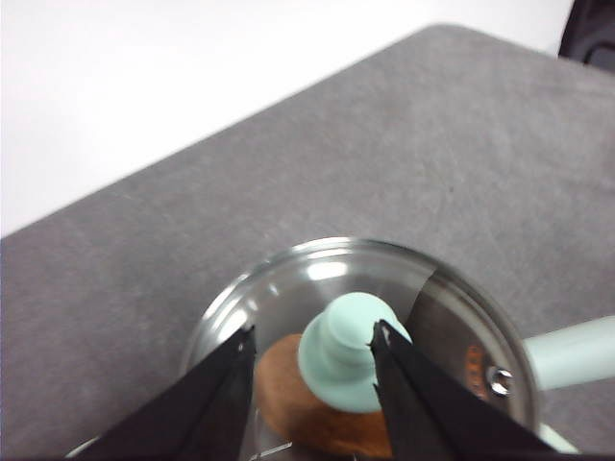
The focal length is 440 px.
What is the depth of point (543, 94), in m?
0.616
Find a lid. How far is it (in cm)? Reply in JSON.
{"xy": [455, 324], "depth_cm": 22.2}
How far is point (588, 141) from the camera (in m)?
0.540
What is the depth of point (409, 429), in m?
0.088
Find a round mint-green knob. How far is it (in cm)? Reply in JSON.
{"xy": [336, 359], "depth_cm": 17.3}
